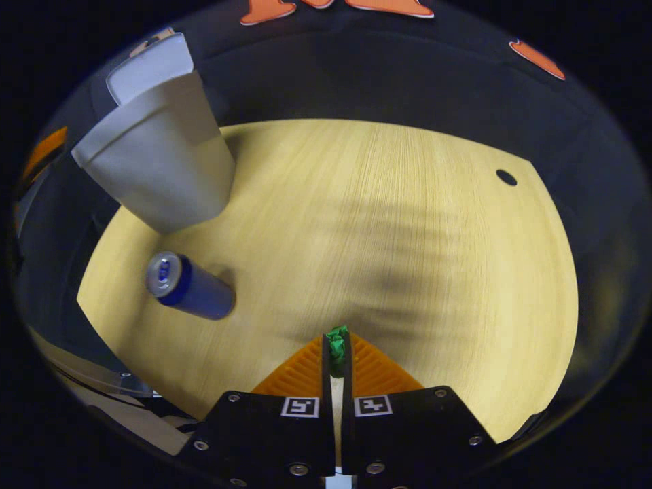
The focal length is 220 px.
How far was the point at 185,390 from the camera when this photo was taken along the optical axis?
0.664 feet

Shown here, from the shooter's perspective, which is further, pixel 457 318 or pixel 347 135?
pixel 347 135

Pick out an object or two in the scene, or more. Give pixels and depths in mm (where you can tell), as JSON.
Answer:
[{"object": "blue pop can", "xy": [190, 286]}, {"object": "wooden desk", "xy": [409, 245], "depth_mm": 284}, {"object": "green crumpled paper", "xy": [337, 343], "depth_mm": 127}, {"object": "bin", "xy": [161, 159]}]

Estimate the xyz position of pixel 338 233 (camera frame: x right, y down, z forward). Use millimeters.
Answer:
(18, -18, 306)

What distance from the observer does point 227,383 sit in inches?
8.28

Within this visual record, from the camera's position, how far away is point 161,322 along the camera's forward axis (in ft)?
0.86

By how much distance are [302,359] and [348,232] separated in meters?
0.22

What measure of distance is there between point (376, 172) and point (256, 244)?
246 millimetres

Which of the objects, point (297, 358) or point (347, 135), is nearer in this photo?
point (297, 358)

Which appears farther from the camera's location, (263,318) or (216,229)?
(216,229)

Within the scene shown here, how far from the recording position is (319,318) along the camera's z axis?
0.814ft

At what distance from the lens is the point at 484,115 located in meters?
0.30

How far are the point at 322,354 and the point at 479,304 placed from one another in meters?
0.24

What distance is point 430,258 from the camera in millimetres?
270

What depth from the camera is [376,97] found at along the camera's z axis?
38.2cm

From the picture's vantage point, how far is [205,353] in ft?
0.77

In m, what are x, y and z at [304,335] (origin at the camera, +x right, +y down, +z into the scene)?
(-0.026, 0.122, 0.239)

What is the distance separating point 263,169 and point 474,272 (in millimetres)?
420
